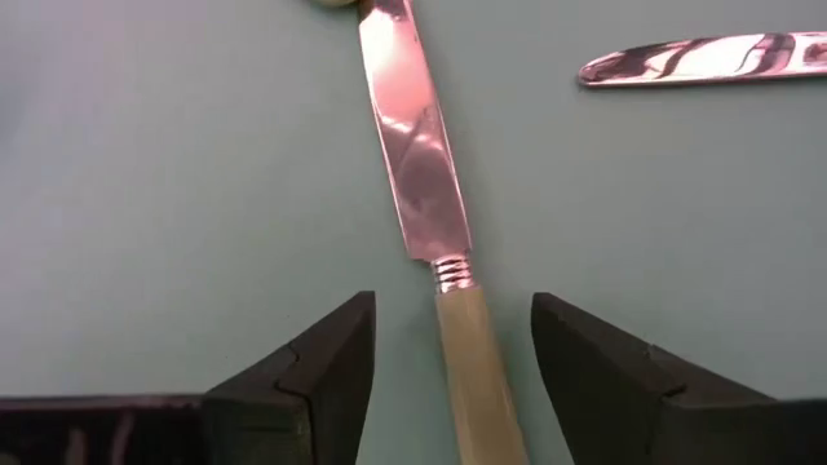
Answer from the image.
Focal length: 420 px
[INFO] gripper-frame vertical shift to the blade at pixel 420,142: 0.040 metres up.
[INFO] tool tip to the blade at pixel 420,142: 0.047 metres.
